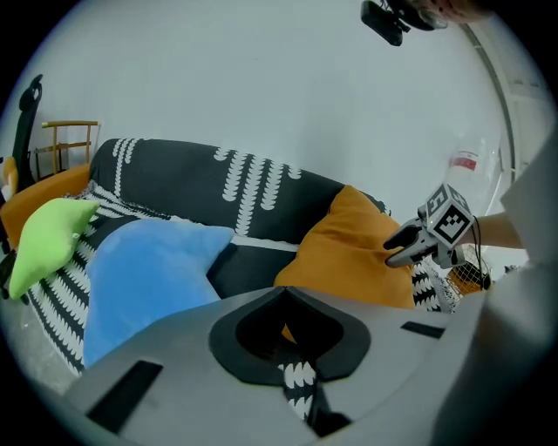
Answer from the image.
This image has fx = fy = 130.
<question>Determine the distance from the point at [248, 182] to the point at [268, 113]. Answer in cm. Format: JSON</question>
<answer>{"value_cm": 25.4}</answer>
<question>The point at [190, 246] is how far from the camera, in cm? Format: JSON</question>
<answer>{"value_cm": 19.1}</answer>
<question>Could you estimate how far the point at [374, 137] is from the camera, in cm? Format: JSON</question>
<answer>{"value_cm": 40.0}</answer>
<question>What's the camera depth reading for the point at [300, 117], in cm? Format: JSON</question>
<answer>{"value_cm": 37.9}</answer>
<question>How far is the point at [190, 246] from the point at [374, 137], in cm? Format: JSON</question>
<answer>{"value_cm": 67.4}</answer>
<question>Depth to the point at [336, 209], please. Answer in cm. Format: JSON</question>
<answer>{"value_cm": 37.9}</answer>
<question>From where this photo was taken, how far away is the point at [248, 182], in cm? Format: JSON</question>
<answer>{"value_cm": 41.4}</answer>
